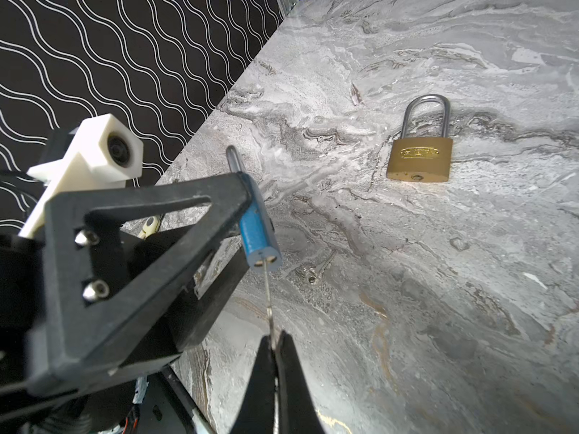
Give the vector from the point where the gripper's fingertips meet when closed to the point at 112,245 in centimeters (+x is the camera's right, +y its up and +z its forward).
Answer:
(-6.8, 3.7, 0.2)

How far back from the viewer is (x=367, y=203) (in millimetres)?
274

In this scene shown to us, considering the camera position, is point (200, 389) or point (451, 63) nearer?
point (200, 389)

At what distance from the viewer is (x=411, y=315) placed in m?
0.21

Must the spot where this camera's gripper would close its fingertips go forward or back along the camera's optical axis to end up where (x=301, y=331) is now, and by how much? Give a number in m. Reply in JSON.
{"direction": "forward", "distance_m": 0.142}

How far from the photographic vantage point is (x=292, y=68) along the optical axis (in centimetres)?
46.0

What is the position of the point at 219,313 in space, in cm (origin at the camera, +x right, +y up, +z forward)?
(-4.0, -5.1, 13.7)

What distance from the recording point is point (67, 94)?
0.36 meters

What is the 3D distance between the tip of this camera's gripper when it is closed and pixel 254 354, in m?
0.17

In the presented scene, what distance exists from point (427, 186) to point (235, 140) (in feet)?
1.00

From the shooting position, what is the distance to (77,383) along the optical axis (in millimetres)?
80

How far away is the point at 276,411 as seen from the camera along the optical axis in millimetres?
64

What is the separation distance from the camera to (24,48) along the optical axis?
31.1 centimetres

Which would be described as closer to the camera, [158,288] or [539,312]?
[158,288]

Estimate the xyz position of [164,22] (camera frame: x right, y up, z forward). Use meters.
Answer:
(-0.237, 0.344, 0.436)

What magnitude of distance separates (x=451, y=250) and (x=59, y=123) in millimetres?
557

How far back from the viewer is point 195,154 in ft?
1.46

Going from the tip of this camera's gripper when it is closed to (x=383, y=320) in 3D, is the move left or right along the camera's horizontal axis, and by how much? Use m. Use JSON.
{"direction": "right", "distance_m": 0.088}

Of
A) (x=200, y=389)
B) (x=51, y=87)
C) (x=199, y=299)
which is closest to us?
(x=199, y=299)

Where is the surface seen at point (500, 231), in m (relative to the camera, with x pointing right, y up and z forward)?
(0.179, -0.011, 0.218)

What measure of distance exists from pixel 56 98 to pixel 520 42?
63.9cm

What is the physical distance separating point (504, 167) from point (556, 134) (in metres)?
0.05

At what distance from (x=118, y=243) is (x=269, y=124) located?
0.34m

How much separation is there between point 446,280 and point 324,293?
0.346 feet

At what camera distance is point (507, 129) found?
0.841 feet

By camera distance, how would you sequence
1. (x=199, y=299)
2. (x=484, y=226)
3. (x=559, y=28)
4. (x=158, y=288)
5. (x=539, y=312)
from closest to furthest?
1. (x=158, y=288)
2. (x=199, y=299)
3. (x=539, y=312)
4. (x=484, y=226)
5. (x=559, y=28)

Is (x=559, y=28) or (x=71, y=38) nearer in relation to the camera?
(x=559, y=28)
